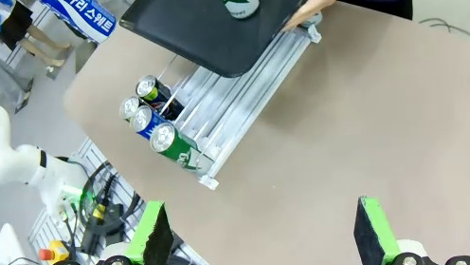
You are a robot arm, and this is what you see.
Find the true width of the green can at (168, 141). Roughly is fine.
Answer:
44 mm.
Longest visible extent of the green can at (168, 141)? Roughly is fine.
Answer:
93 mm.
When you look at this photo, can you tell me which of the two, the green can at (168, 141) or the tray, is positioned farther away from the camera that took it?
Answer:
The tray.
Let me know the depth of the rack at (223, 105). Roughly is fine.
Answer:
715 mm.
